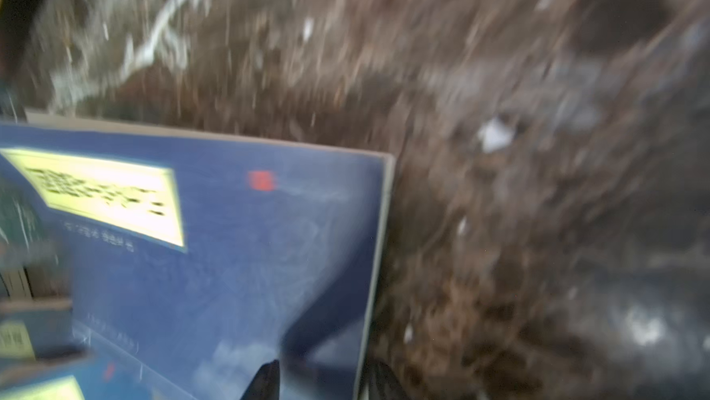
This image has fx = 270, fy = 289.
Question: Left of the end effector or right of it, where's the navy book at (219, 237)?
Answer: left

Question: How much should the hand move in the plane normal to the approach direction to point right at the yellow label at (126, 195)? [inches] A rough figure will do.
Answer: 3 in to the left, 2 in up

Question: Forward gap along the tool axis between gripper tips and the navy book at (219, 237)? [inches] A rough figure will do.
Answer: 1 in

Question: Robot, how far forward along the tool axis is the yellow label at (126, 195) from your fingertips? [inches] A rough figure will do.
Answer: 2 in

